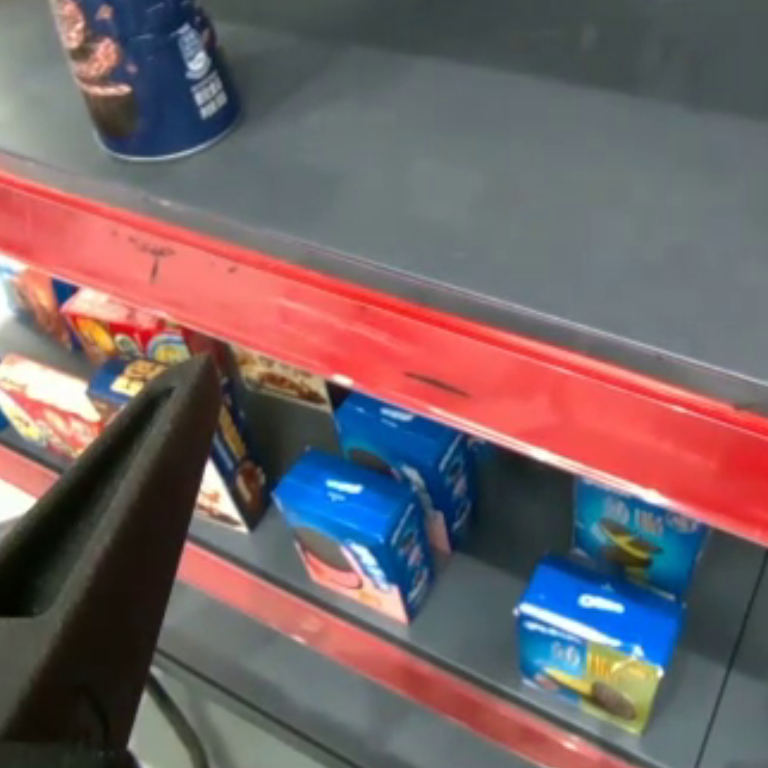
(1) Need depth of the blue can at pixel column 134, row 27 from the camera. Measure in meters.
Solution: 0.296 m
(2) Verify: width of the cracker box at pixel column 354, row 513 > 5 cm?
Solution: yes
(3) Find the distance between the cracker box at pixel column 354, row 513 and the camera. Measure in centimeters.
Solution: 56.5 cm
